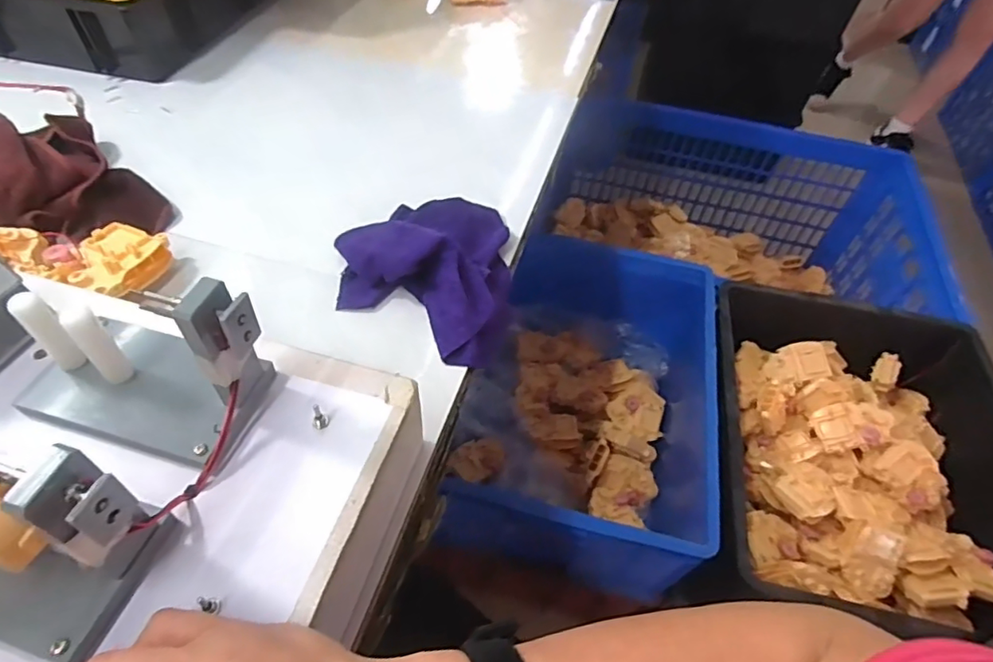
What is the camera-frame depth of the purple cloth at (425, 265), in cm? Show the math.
Edge pixels: (340, 282), (509, 282)
Real span parallel to the image plane: about 14.3 cm
Apparent span = 509 - 340 = 169 px
Focal length: about 550 px
Depth = focal length * real span / apparent span = 550 * 14.3 / 169 = 46.5 cm
